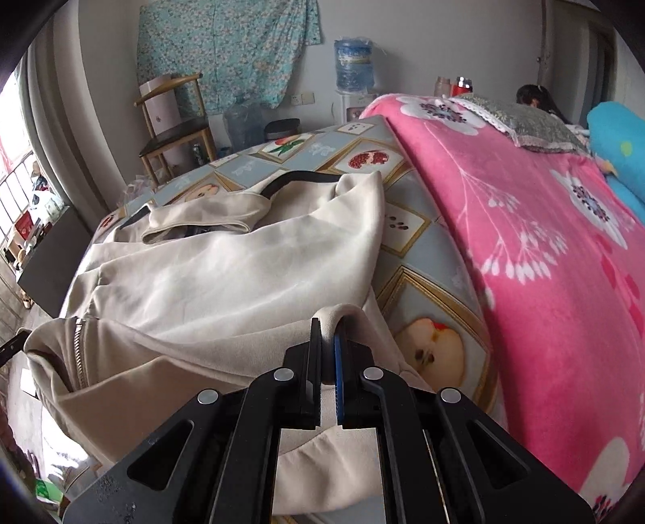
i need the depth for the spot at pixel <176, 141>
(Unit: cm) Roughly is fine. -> 95 cm
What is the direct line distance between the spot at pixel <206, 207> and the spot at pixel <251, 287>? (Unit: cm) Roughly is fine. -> 14 cm
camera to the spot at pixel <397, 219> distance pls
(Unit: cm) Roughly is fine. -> 25 cm
